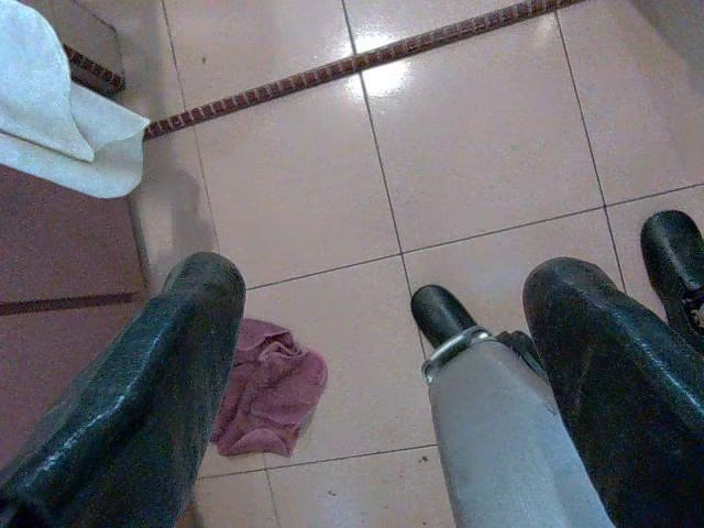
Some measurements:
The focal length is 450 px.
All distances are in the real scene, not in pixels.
distance from the point at column 474, row 120 to the point at column 284, row 45 is roughly 0.31 m
Given the point at column 193, row 342 and the point at column 274, row 179, the farther one from the lens is the point at column 274, row 179.
Seen from the camera, the point at column 245, row 482 lies at a depth of 0.75 m.
Along the optical axis, the point at column 581, row 183 is offset behind the point at column 635, row 477 by 0.55 m.
The camera is separated from the point at column 284, row 45 by 0.68 m.
The depth of the point at column 474, row 120 is 0.65 m.
Going straight from the point at column 635, row 477 to the point at column 193, row 342 covers 0.07 m.
